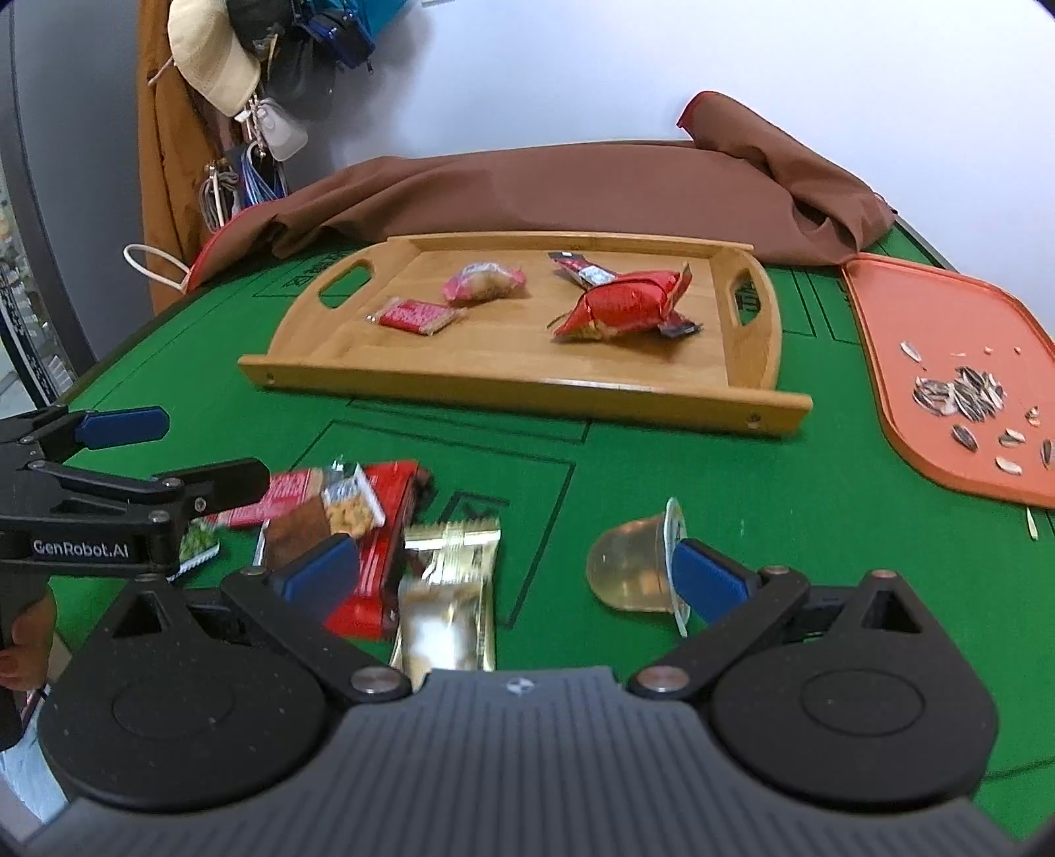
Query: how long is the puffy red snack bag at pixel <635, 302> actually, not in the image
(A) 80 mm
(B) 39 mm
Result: A
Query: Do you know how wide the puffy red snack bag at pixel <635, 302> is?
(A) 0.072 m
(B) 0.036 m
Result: B
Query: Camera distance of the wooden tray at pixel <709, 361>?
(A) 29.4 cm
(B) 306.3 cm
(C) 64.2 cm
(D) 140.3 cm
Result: A
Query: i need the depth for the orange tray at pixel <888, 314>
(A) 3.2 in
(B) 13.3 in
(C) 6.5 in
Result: B
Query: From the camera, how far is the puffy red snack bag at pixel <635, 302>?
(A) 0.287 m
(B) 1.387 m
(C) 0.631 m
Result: A
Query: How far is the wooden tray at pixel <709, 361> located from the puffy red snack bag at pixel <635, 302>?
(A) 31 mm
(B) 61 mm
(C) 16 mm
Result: B
